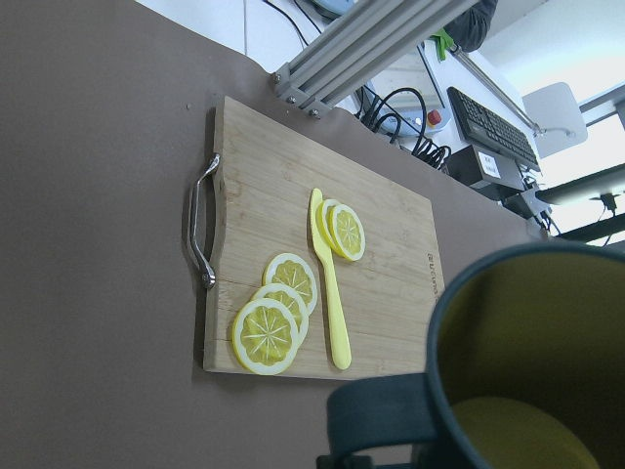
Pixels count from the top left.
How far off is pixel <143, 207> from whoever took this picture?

336mm.

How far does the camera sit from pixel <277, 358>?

Somewhere near 346mm.

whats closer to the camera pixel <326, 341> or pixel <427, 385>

Pixel <427, 385>.

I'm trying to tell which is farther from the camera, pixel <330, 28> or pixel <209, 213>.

Pixel <330, 28> is deeper.

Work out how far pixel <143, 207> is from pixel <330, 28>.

It comes to 245mm.

